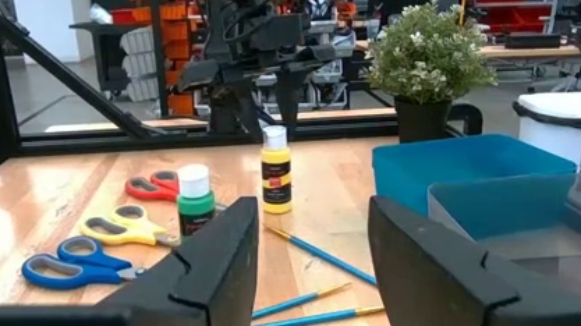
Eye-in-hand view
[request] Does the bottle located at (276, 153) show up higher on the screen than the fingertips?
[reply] Yes
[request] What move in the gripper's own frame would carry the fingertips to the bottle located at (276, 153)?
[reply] 0.3 cm left; 13.9 cm down; 37.2 cm forward
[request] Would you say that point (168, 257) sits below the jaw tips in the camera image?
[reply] Yes
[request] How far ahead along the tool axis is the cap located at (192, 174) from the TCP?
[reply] 25.9 cm
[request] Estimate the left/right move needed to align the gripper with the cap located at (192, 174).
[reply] 7.7 cm left
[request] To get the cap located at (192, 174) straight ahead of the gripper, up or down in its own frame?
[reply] Down
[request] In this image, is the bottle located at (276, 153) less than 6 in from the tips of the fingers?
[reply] No
